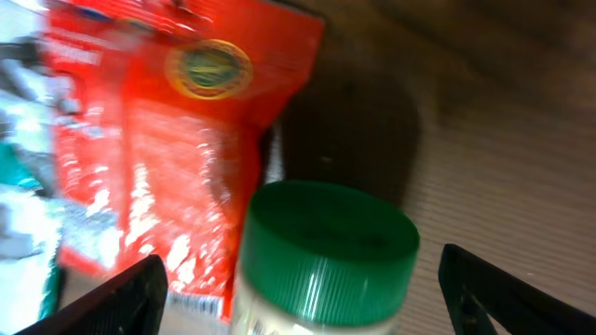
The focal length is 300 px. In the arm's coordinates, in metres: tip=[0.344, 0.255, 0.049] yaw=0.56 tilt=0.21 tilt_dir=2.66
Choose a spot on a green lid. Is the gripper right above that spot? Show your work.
Green lid: at (330, 242)
Going straight down, the gripper lands at: (294, 277)
Error right in the image ≈ 0.010 m
Error up in the image ≈ 0.009 m
Image right, in the arm's axes = (cos(yaw), sin(yaw)) = (cos(0.56), sin(0.56)) = (0.847, 0.531)
Image up, in the arm's axes = (-sin(yaw), cos(yaw)) = (-0.531, 0.847)
Move = error right × image right + error up × image up = 0.010 × (0.847, 0.531) + 0.009 × (-0.531, 0.847) = (0.004, 0.013) m
New position = tip + move = (0.344, 0.255) + (0.004, 0.013) = (0.348, 0.268) m
Distance to move = √(0.004² + 0.013²) = 0.014 m
Lined up (within 0.02 m)? 0.014 < 0.02, so yes
